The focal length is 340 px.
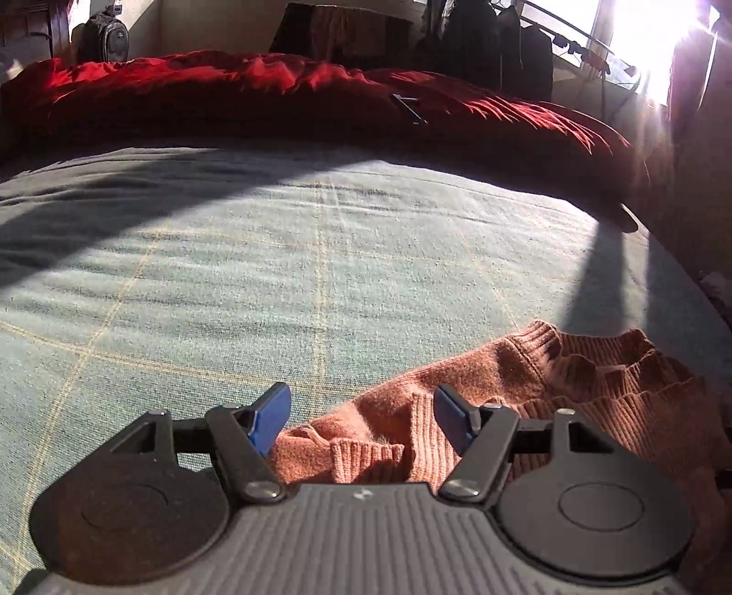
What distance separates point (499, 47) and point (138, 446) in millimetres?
1617

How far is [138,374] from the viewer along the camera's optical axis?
17.5 cm

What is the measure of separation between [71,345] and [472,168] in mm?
642

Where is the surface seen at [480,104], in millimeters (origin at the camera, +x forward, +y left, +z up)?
(616, -254, 446)

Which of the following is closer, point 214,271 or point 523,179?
point 214,271

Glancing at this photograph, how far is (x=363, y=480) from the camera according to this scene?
0.479 ft

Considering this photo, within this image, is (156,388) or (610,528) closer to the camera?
(610,528)

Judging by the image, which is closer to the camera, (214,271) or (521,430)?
(521,430)

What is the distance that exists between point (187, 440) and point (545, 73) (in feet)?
7.39

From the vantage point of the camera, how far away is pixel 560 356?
233 mm

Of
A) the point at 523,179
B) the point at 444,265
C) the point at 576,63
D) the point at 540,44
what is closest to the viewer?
the point at 444,265

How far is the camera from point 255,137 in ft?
1.75

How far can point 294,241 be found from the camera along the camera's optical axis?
12.27 inches

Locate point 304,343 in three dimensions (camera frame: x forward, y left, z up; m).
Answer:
(0.222, 0.039, -0.022)

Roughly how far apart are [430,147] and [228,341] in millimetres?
552

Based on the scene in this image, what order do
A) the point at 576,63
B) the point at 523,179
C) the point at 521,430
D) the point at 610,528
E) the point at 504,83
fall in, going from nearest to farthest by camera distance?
the point at 610,528, the point at 521,430, the point at 523,179, the point at 504,83, the point at 576,63

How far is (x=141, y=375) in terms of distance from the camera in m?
0.17

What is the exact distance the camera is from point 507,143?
2.010ft

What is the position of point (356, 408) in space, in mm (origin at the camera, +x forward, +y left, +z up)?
(187, 4, -55)

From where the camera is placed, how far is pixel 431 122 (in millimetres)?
583

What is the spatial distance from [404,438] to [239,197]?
31.8 cm

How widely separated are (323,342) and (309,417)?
0.06 metres

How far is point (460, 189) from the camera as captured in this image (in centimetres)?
48.3
